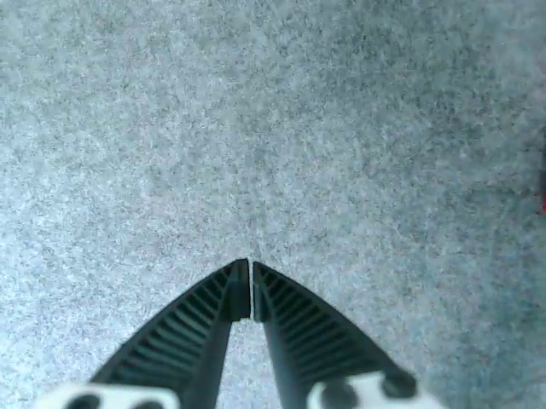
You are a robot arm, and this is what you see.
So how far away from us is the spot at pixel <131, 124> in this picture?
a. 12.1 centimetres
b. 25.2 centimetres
b
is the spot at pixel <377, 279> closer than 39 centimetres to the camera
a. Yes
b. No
a
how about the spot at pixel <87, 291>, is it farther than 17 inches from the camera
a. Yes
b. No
b
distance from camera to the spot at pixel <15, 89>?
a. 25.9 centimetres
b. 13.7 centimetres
a
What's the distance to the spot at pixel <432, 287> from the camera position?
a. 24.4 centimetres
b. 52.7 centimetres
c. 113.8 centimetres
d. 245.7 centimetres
a
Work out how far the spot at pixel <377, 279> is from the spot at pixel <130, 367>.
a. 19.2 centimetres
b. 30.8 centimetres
a
